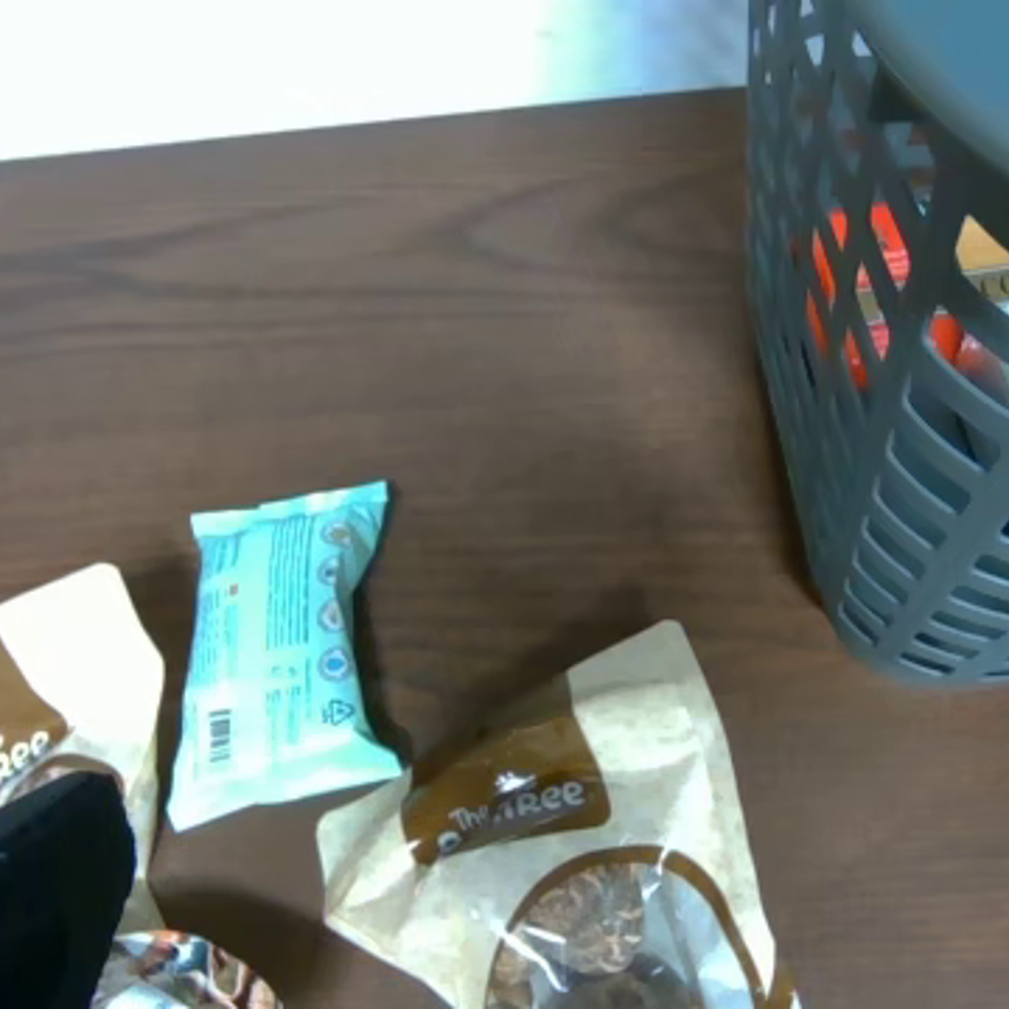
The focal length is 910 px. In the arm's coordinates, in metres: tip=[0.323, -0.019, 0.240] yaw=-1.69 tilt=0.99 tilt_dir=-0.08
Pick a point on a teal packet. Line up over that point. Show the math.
Teal packet: at (281, 744)
Spot straight below the gripper: (586, 968)
Gap right in the picture ≈ -0.108 m
Gap up in the picture ≈ 0.072 m
Picture right, in the arm's axes = (cos(yaw), sin(yaw)) = (cos(-1.69), sin(-1.69)) = (-0.119, -0.993)
Picture up, in the arm's axes = (-sin(yaw), cos(yaw)) = (0.993, -0.119)
Move = gap right × picture right + gap up × picture up = -0.108 × (-0.119, -0.993) + 0.072 × (0.993, -0.119) = (0.084, 0.099) m
Target = tip + move = (0.323, -0.019) + (0.084, 0.099) = (0.407, 0.080) m
Length of the move = √(0.084² + 0.099²) = 0.130 m
Lined up already (within 0.02 m)? 0.130 ≥ 0.02, so no
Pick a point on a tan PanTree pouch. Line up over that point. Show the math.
Tan PanTree pouch: at (536, 870)
Spot straight below the gripper: (586, 968)
Gap right in the picture ≈ -0.015 m
Gap up in the picture ≈ 0.026 m
Picture right, in the arm's axes = (cos(yaw), sin(yaw)) = (cos(-1.69), sin(-1.69)) = (-0.119, -0.993)
Picture up, in the arm's axes = (-sin(yaw), cos(yaw)) = (0.993, -0.119)
Move = gap right × picture right + gap up × picture up = -0.015 × (-0.119, -0.993) + 0.026 × (0.993, -0.119) = (0.028, 0.012) m
Target = tip + move = (0.323, -0.019) + (0.028, 0.012) = (0.351, -0.007) m
Length of the move = √(0.028² + 0.012²) = 0.030 m
Lined up already (within 0.02 m)? 0.030 ≥ 0.02, so no
